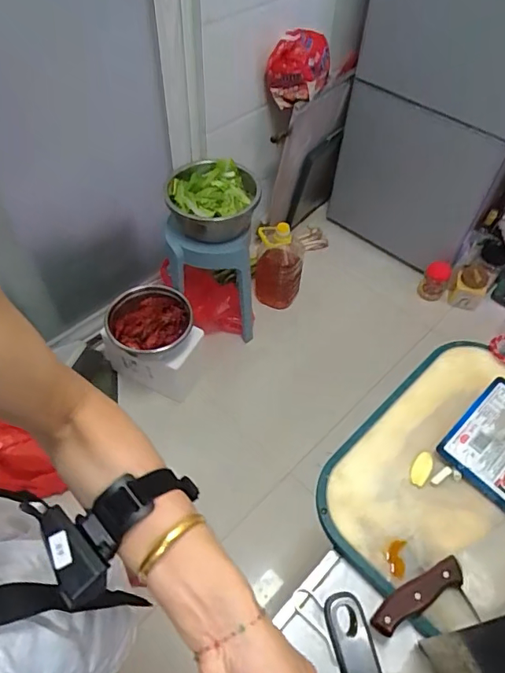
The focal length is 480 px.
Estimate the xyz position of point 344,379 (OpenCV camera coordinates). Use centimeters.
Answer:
(32.0, 14.9, 165.5)

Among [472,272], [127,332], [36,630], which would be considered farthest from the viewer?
[472,272]

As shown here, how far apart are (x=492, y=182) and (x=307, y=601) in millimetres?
1608

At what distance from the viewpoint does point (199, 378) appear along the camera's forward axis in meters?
1.65

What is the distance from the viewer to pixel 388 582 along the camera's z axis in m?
0.60

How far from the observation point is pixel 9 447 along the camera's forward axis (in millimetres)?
1306

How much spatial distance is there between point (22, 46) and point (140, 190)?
1.436 feet

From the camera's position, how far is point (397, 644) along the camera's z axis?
0.57m

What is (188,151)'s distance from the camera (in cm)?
144.6

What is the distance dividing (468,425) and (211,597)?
20.11 inches

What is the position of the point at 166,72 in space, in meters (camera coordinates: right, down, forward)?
(-0.229, -0.703, 1.272)

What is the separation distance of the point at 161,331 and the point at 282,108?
0.81 metres

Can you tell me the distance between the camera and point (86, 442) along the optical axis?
376mm

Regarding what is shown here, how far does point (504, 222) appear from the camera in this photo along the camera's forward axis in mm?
1906

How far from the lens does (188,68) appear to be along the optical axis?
127.0cm

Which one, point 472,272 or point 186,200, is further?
point 472,272

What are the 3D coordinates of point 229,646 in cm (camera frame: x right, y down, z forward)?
(-1.6, 21.0, 32.3)

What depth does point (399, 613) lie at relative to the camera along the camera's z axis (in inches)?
21.96

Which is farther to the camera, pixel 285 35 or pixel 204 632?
pixel 285 35

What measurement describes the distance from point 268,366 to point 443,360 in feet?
3.10

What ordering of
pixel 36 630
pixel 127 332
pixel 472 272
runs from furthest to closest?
1. pixel 472 272
2. pixel 127 332
3. pixel 36 630

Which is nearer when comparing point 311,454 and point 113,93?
point 113,93

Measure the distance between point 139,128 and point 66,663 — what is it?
1.18 metres
